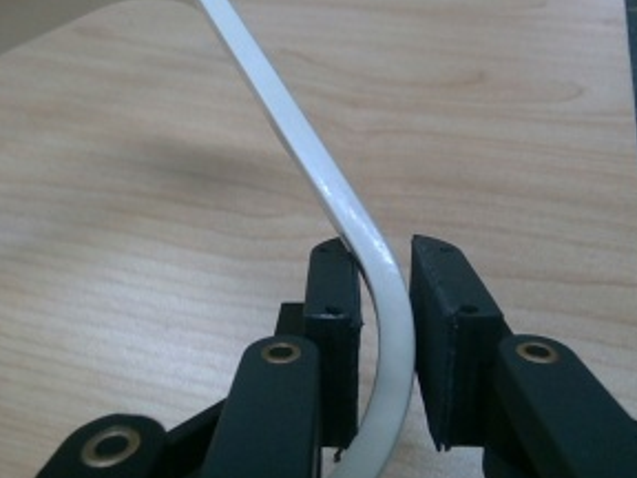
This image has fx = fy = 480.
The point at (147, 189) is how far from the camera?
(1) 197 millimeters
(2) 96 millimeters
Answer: 1
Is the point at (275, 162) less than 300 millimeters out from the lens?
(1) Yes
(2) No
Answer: 1
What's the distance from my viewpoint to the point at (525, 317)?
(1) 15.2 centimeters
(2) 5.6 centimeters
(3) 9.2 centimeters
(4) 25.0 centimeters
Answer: 1
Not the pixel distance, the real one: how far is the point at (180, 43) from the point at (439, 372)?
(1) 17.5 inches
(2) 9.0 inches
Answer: 2
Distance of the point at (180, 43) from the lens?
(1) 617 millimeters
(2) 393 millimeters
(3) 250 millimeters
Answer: 3
